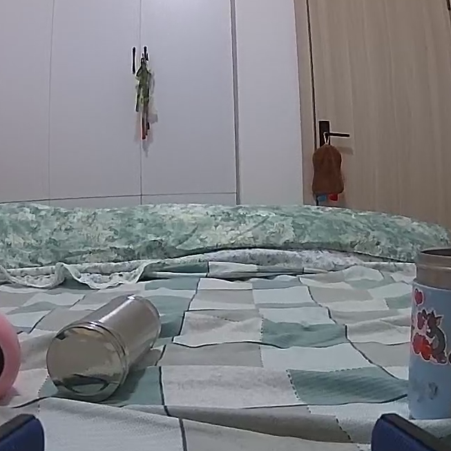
Would the tall steel flask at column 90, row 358 have to move leftward in the picture to reach its centre?
a. yes
b. no
Answer:
b
Would pulling the tall steel flask to the left bring it closer to the centre of the photo?
a. yes
b. no
Answer:
b
